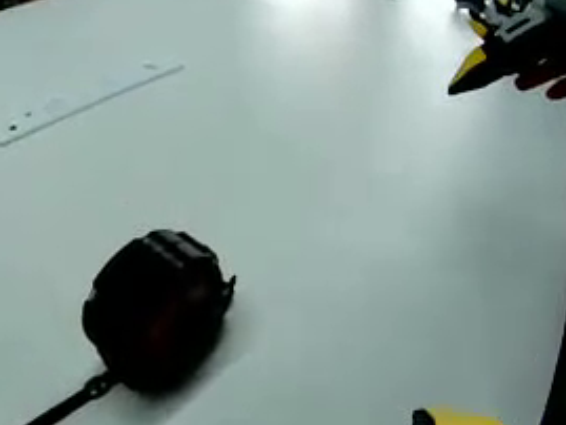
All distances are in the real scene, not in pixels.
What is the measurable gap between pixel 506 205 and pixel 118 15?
0.768 m

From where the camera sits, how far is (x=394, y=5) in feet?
3.636

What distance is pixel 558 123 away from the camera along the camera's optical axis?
0.682 metres

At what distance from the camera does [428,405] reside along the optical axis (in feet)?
0.891

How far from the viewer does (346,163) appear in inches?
18.55

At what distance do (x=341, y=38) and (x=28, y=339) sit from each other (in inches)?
29.15

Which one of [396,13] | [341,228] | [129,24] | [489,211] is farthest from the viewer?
[396,13]

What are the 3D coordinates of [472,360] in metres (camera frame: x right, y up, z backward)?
(0.146, -0.108, -0.302)

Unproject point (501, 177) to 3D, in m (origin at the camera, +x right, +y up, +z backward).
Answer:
(0.272, 0.039, -0.502)

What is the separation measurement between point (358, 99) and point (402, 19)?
54.6 centimetres

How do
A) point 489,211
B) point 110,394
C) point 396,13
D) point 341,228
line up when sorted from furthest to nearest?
1. point 396,13
2. point 489,211
3. point 341,228
4. point 110,394

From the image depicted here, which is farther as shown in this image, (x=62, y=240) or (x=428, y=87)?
(x=428, y=87)

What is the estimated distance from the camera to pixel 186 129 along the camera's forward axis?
0.481m

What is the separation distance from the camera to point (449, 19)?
1099 mm

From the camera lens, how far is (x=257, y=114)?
524 millimetres

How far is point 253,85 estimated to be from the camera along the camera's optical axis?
1.919 ft

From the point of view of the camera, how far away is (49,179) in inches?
15.12

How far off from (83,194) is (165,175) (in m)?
0.080

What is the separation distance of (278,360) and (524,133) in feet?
1.801

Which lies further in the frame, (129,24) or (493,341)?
(129,24)

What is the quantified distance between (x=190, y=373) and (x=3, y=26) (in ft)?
2.760

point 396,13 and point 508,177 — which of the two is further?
point 396,13

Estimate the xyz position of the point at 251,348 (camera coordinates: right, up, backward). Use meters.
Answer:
(-0.019, -0.090, -0.288)
